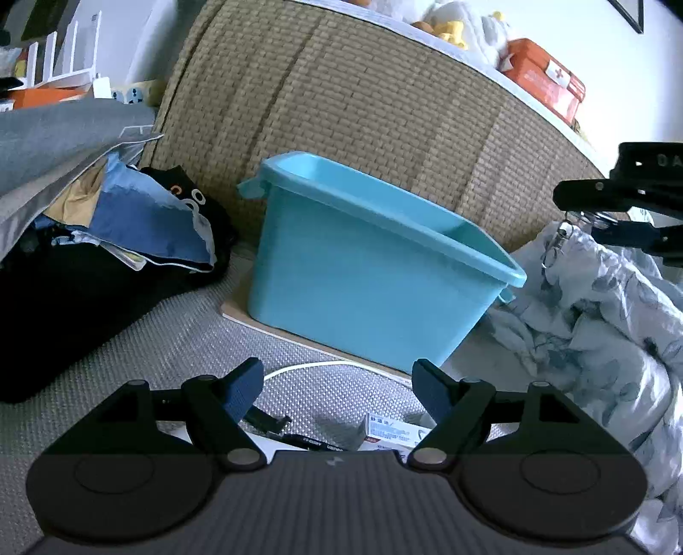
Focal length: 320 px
depth at the small printed box at [395, 433] ... 21.7 centimeters
distance from camera to the black pen at [307, 442] ... 20.6 centimeters
direct distance the point at [131, 460]–the floral quilt at [598, 316] ... 45.8 centimeters
camera proximity the floral quilt at [598, 316] vs the woven headboard at [363, 98] ... The floral quilt
the point at [565, 139] range from camera ... 46.1 centimeters
nearer the camera, the point at [166, 378] or the point at [438, 497] ... The point at [438, 497]
